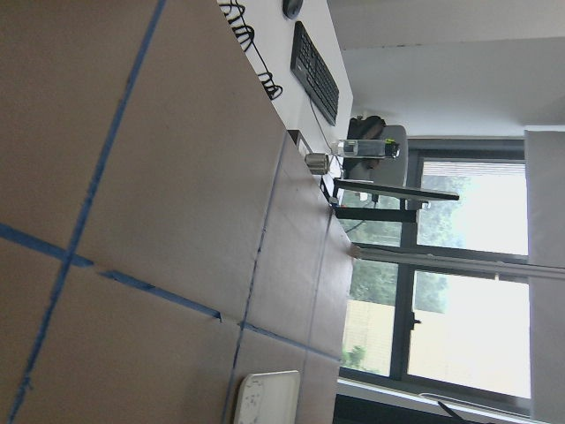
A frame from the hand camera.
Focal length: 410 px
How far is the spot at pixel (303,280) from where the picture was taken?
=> The range from the camera to the spot at pixel (303,280) is 113.5 cm.
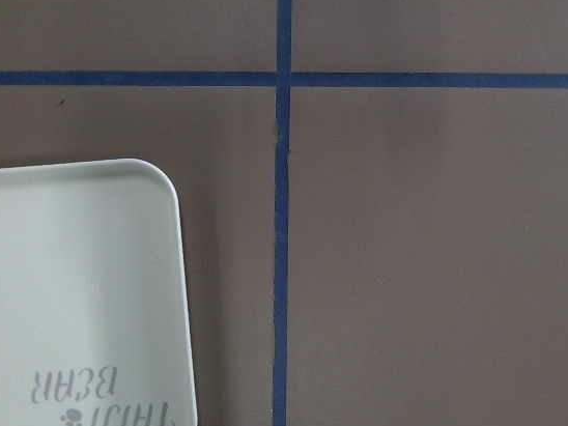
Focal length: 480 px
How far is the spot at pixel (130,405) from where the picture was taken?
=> The range from the camera to the spot at pixel (130,405) is 35.3 cm.
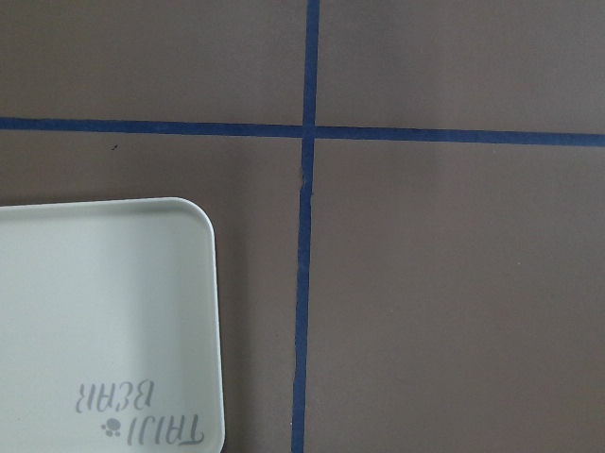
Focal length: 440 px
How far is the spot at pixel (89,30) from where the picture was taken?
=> The range from the camera to the spot at pixel (89,30) is 36.2 cm.
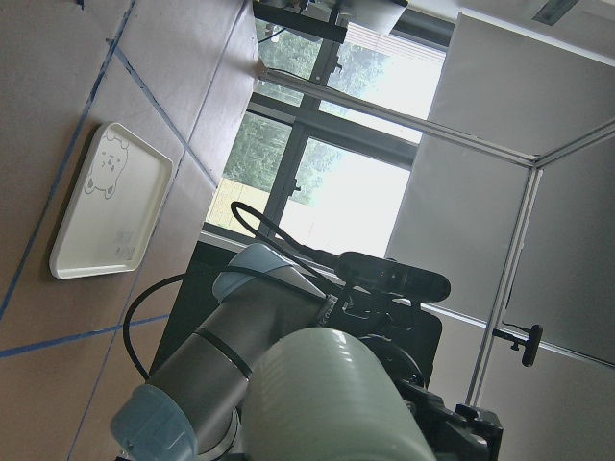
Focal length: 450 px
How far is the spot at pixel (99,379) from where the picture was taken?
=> The range from the camera to the spot at pixel (99,379) is 88.7 cm.
